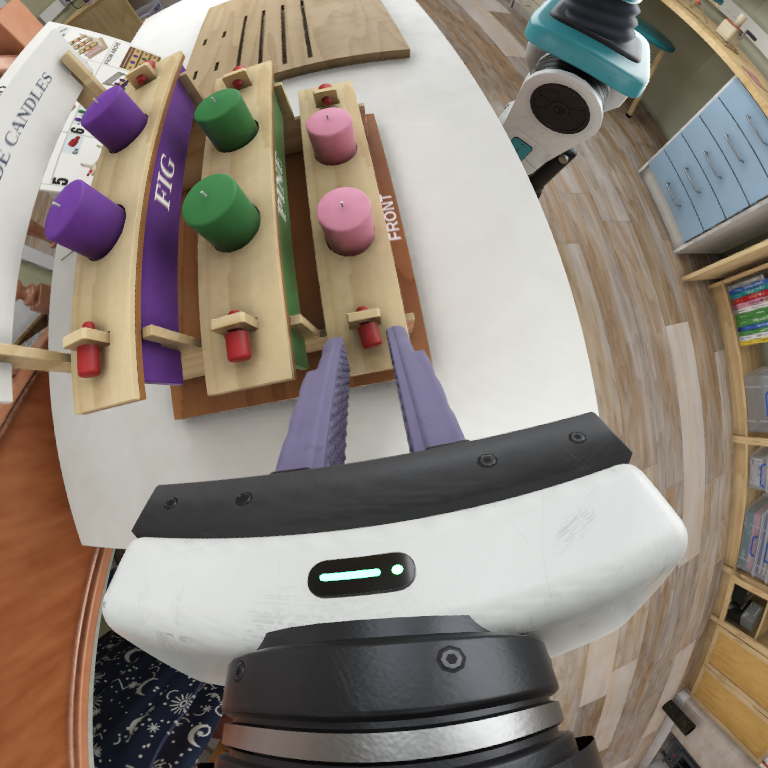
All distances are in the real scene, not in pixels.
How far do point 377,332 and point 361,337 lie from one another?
0.036ft

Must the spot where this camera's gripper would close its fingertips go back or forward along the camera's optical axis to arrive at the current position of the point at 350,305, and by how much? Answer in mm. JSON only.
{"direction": "forward", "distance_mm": 22}

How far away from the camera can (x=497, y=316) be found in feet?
0.996

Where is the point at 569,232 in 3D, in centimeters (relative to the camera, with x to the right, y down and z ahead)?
(74.5, -60.9, 110.5)

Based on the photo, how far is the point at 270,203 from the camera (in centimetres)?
18.3

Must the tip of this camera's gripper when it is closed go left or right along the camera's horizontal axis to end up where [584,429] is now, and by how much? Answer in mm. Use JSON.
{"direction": "right", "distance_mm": 61}

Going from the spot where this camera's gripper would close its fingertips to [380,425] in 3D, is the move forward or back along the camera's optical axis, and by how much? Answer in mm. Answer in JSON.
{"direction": "forward", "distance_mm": 96}

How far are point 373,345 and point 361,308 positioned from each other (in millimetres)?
27

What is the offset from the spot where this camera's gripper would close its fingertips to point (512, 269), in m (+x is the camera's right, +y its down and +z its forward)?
(0.139, -0.093, 0.098)

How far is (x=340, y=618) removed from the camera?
44mm

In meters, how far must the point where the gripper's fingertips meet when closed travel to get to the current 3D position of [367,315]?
0.022

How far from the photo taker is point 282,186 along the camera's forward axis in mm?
219

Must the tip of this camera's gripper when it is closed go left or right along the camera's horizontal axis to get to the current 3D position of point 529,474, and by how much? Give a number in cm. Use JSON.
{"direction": "right", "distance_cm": 4.1}

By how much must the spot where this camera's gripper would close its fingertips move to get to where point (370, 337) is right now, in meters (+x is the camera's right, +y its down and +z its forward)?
(0.001, -0.009, 0.007)

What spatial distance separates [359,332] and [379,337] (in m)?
0.014

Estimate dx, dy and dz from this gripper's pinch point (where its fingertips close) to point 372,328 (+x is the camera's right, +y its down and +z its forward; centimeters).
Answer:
(0.3, -1.5, 0.8)

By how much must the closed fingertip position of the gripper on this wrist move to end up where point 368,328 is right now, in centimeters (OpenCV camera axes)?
(0.0, -1.5, 0.7)

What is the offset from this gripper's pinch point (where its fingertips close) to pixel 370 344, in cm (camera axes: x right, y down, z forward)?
(0.1, -0.4, 0.7)

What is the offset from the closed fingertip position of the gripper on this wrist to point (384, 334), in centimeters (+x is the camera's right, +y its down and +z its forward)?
(1.0, -1.3, 2.1)

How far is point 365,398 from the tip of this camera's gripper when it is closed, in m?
0.104
